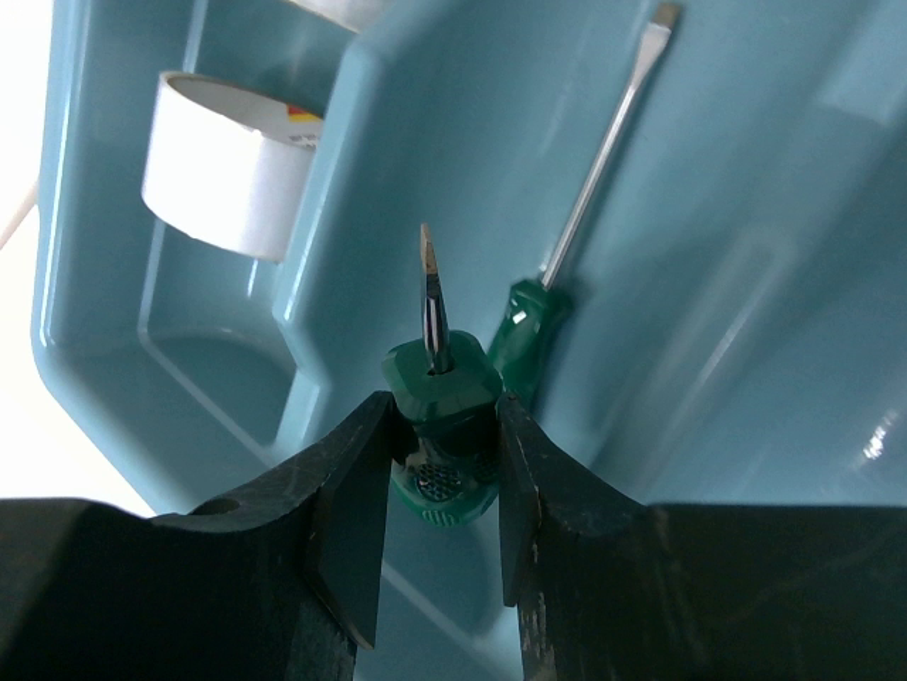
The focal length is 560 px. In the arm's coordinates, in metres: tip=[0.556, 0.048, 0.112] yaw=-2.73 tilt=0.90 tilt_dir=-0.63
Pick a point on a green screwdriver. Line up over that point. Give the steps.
Green screwdriver: pixel (440, 380)
Spot straight below the gripper: (553, 367)
Offset right in the picture ≈ 0.008 m (measured in the arm's xy plane; from this camera angle, the point appears left of the landing spot)
Offset up in the picture ≈ 0.010 m (measured in the arm's xy plane; from this camera angle, the point appears below the landing spot)
Picture right, in the arm's axes = (cos(yaw), sin(yaw)) = (cos(-2.73), sin(-2.73)) = (-0.916, -0.400)
Picture up, in the arm's axes = (-sin(yaw), cos(yaw)) = (0.400, -0.916)
Move = offset right × picture right + offset up × picture up = 0.008 × (-0.916, -0.400) + 0.010 × (0.400, -0.916) = (-0.003, -0.012) m
New position = tip + move = (0.556, 0.048) + (-0.003, -0.012) = (0.553, 0.036) m
Distance to move = √((-0.003)² + (-0.012)²) = 0.012 m
Lined up before the move (within 0.02 m)? 0.012 < 0.02, so yes
